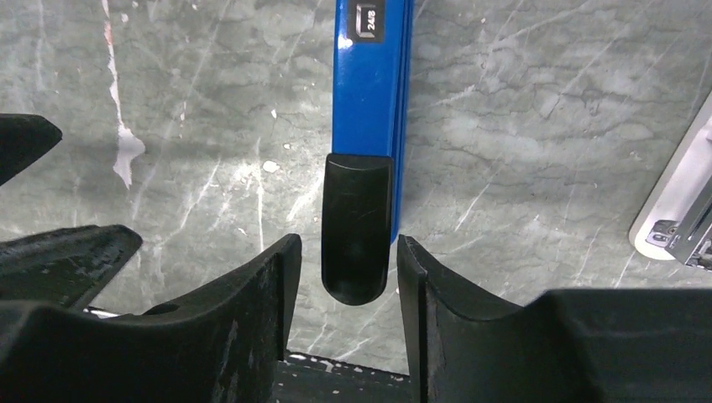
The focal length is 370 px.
Assess if the veined grey tabletop at 546,126 is at a larger distance from the camera than the stapler at 374,84. Yes.
Assess if point 330,185 is at a larger distance from the camera than point 234,95. No.
Assess if point 353,318 is at a larger distance from the camera than point 138,33. Yes.
Assess if point 145,309 is at a larger distance from the camera than point 170,220. Yes.
what depth is point 463,236 at Close to 20.2 centimetres.
How far is the stapler at 374,84 to point 234,95? They're about 8.7 centimetres apart.
